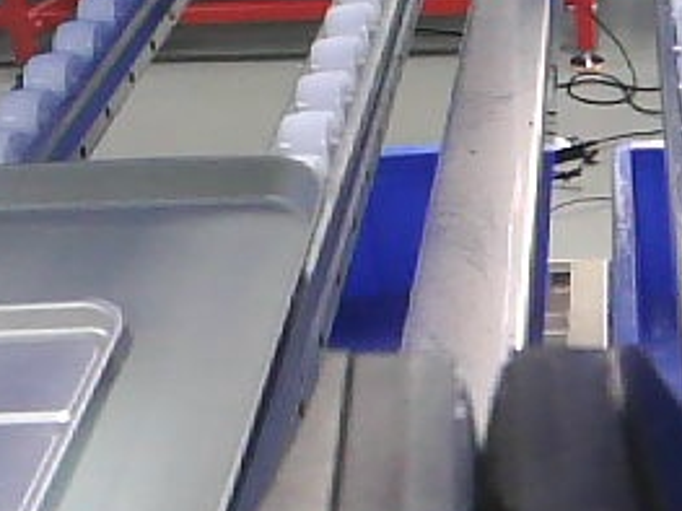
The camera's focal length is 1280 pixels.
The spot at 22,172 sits 517 millimetres from the camera.
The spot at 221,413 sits 387 millimetres from the camera.
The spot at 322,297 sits 452 millimetres from the camera.
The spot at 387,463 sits 94 millimetres from the camera.
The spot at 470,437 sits 98 millimetres from the camera.
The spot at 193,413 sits 388 millimetres from the camera.
